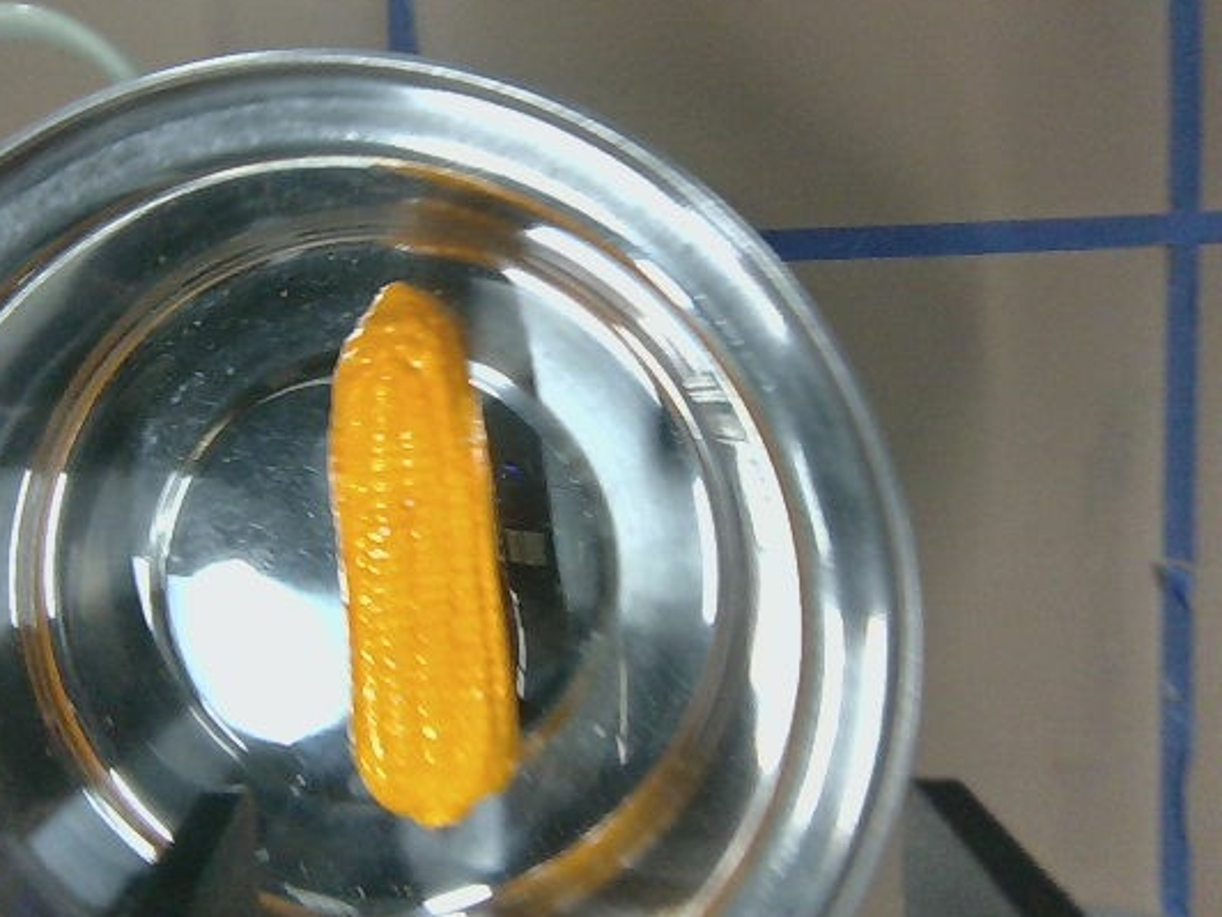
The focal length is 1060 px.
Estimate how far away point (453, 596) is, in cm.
25.3
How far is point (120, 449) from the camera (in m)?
0.290
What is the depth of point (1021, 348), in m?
0.328
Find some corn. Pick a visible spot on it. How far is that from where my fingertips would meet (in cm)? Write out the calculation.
Where the fingertips would meet: at (572, 817), depth ~ 16.0 cm
Corn: at (432, 725), depth ~ 25.2 cm
Forward = object depth - fingertip depth = 25.2 - 16.0 = 9.2 cm
Right of the fingertips ~ -2.7 cm
Down from the fingertips ~ 1.3 cm
Total distance = sqrt(forward**2 + right**2 + down**2) = sqrt(9.2**2 + (-2.7)**2 + 1.3**2) = 9.7 cm
